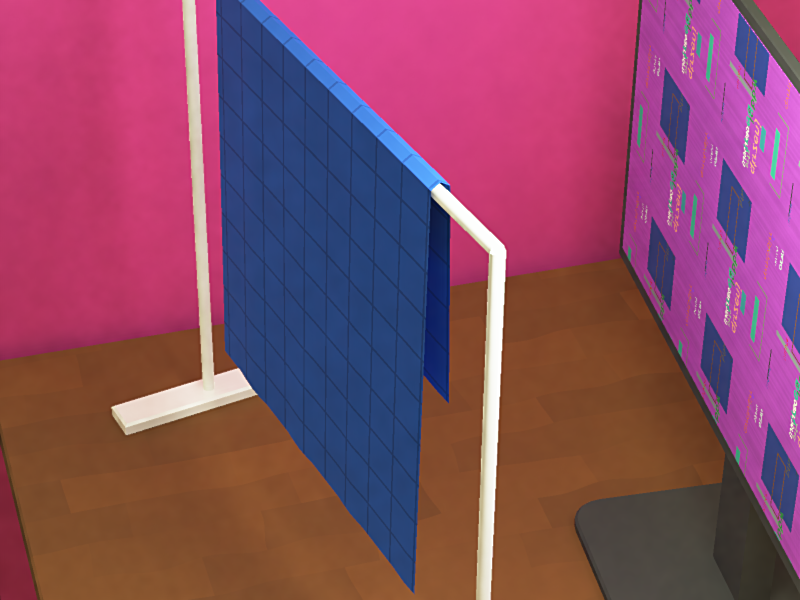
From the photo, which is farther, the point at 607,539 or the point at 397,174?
the point at 607,539

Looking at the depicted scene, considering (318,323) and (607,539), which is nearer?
(318,323)

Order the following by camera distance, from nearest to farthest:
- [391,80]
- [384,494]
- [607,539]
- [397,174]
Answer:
[397,174]
[384,494]
[607,539]
[391,80]

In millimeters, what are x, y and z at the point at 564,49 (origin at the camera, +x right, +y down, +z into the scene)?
(140, -213, 1875)

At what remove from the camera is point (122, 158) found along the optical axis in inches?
71.22

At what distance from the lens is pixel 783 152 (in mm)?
1382

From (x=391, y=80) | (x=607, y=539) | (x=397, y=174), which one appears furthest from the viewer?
(x=391, y=80)

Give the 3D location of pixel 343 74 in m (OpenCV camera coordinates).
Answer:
(-0.047, -0.187, 1.825)

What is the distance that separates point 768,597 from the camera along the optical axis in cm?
161.3

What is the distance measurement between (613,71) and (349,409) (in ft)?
1.730

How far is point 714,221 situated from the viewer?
1.530 meters

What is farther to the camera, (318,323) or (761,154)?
(318,323)

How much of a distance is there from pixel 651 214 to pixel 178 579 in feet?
1.478

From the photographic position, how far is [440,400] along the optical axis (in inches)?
71.80

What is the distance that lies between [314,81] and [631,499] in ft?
1.554

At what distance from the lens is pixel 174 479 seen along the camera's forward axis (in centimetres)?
173.8

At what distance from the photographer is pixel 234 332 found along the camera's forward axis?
5.518 feet

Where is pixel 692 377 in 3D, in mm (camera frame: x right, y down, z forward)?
(215, 57, 1620)

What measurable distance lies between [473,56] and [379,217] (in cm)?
50.0

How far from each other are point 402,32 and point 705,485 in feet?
1.466

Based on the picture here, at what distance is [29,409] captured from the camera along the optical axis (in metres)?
1.809

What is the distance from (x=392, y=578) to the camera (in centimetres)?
164.6

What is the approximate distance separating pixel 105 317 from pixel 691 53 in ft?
1.997
